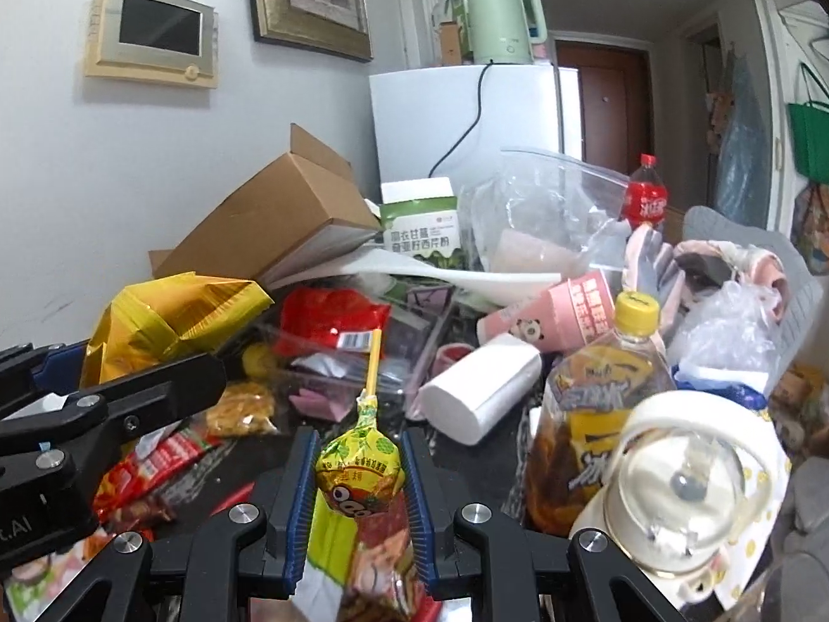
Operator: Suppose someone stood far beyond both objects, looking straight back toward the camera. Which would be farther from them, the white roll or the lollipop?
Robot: The lollipop.
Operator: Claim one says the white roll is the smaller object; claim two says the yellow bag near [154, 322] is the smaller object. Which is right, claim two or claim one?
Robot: Claim two.
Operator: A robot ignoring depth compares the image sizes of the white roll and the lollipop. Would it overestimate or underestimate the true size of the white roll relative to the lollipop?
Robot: Underestimate.
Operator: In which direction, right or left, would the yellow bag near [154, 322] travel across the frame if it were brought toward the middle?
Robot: Right.
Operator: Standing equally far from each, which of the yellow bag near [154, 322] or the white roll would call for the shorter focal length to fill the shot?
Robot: The white roll.
